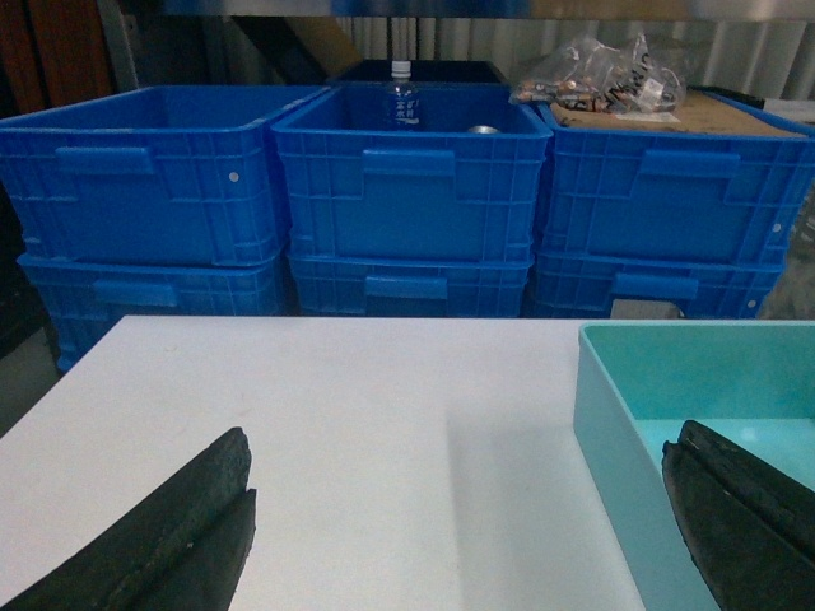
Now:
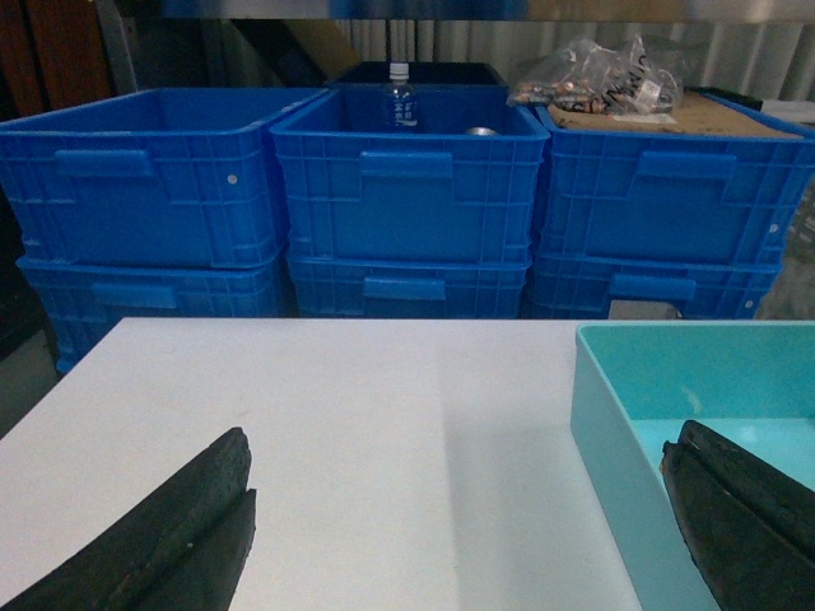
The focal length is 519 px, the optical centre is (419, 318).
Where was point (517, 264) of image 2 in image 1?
[519, 262]
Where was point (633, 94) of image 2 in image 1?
[636, 93]
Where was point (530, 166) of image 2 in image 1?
[532, 164]
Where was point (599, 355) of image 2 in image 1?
[601, 355]
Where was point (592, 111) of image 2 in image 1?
[595, 109]
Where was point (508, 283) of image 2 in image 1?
[510, 282]
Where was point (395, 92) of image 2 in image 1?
[397, 90]
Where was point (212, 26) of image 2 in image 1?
[213, 23]
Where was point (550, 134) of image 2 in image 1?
[553, 132]
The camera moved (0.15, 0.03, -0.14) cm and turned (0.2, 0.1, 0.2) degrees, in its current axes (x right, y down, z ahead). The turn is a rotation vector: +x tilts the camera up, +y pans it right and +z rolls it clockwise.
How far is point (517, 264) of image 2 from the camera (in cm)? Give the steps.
Match in image 1: (519, 262)
Lens distortion: small
Corrected for the turn = (519, 262) rotated by (-0.2, -0.1, -0.2) degrees = (518, 264)
Shift in x = 518 - 517 = 1 px, too small to triangulate
Depth by eye ≈ 64.8 cm
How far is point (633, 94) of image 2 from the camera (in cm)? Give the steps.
Match in image 1: (636, 93)
Lens distortion: small
Corrected for the turn = (636, 93) rotated by (-0.2, -0.1, -0.2) degrees = (634, 95)
Shift in x = 634 - 633 = 1 px, too small to triangulate
Depth by eye ≈ 77.4 cm
